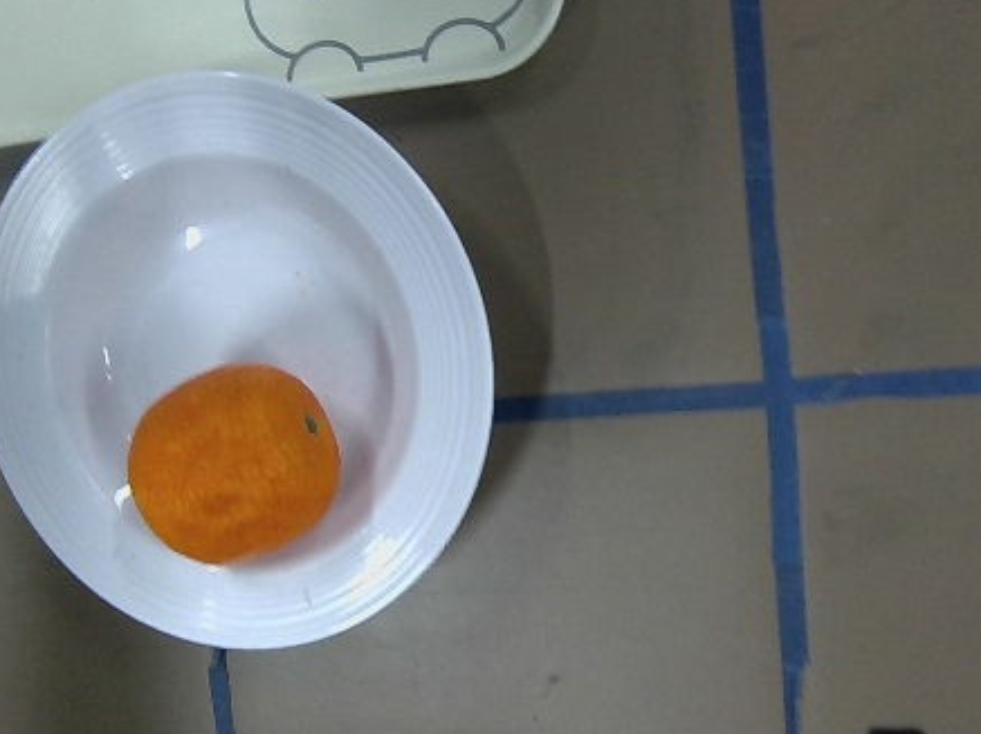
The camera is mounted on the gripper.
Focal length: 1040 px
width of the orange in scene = 3 in
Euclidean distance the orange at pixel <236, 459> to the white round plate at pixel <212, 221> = 4 in
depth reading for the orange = 14 in
